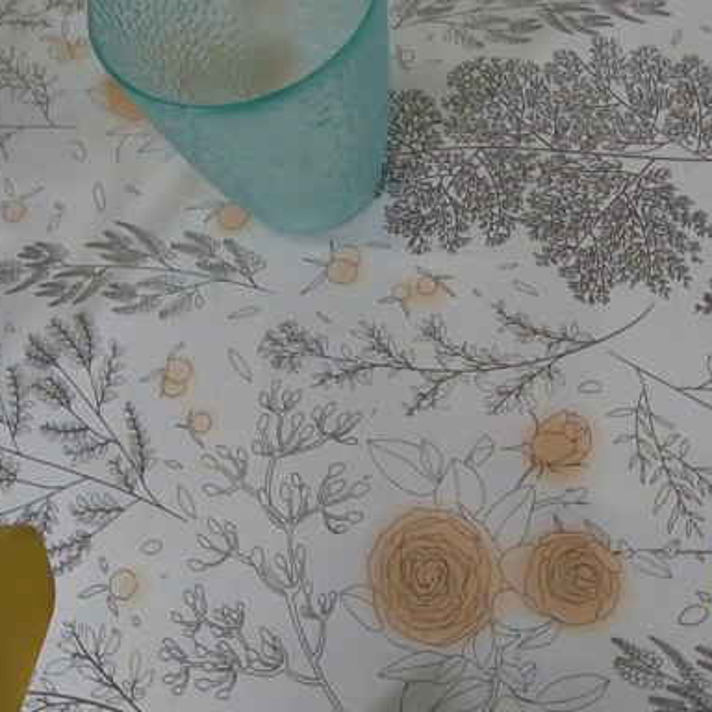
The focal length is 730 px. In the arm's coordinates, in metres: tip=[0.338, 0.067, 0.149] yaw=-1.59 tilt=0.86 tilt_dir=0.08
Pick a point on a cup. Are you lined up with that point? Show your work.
Cup: pixel (238, 21)
Spot straight below the gripper: (439, 579)
Error right in the picture ≈ -0.054 m
Error up in the picture ≈ 0.169 m
Picture right, in the arm's axes = (cos(yaw), sin(yaw)) = (cos(-1.59), sin(-1.59)) = (-0.019, -1.000)
Picture up, in the arm's axes = (-sin(yaw), cos(yaw)) = (1.000, -0.019)
Move = error right × picture right + error up × picture up = -0.054 × (-0.019, -1.000) + 0.169 × (1.000, -0.019) = (0.170, 0.051) m
Target = tip + move = (0.338, 0.067) + (0.170, 0.051) = (0.508, 0.118) m
Distance to move = √(0.170² + 0.051²) = 0.177 m
Lined up (within 0.02 m)? 0.177 ≥ 0.02, so no
